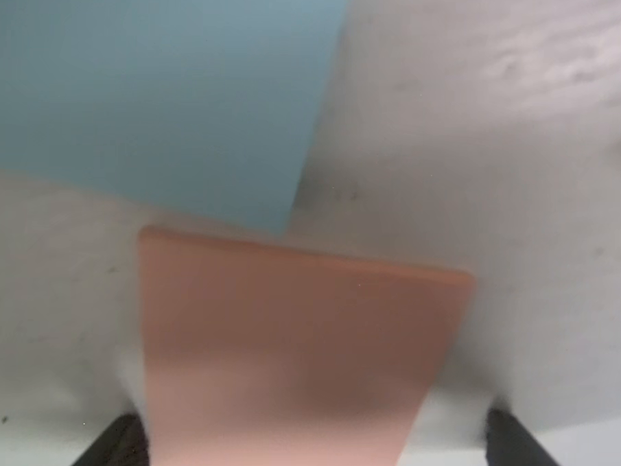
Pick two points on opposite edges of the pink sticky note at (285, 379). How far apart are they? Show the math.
Real size ~ 4.8 cm
Edges: (145, 379), (434, 379)
Size in the image = 434 - 145 = 289 px
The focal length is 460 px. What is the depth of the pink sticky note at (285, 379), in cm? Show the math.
Distance from the camera = focal length * real size / size in the image = 460 * 4.8 / 289 = 7.6 cm
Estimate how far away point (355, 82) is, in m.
0.049
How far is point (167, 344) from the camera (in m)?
0.073
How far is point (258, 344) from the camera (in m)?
0.072
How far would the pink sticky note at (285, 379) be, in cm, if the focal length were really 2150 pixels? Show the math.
Distance from the camera = focal length * real size / size in the image = 2150 * 4.8 / 289 = 35.7 cm
